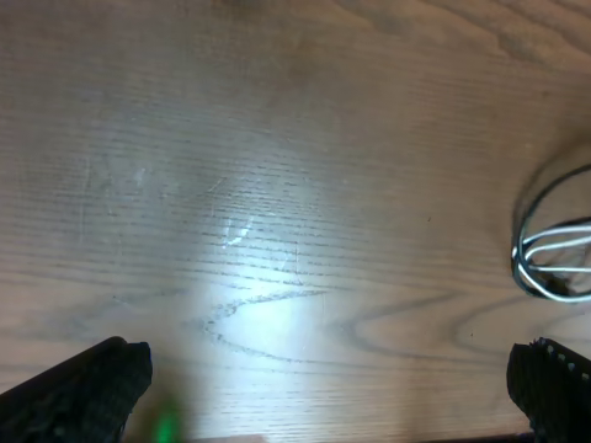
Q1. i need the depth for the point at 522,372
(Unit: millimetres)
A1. Approximately 91 millimetres.

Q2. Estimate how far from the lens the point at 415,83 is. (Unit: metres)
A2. Approximately 0.238 metres.

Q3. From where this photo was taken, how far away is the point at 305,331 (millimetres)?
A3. Approximately 318 millimetres.

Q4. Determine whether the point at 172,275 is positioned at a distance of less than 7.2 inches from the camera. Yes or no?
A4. No.

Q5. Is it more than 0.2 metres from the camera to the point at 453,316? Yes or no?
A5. Yes.

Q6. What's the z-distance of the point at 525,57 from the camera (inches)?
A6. Approximately 9.4 inches.

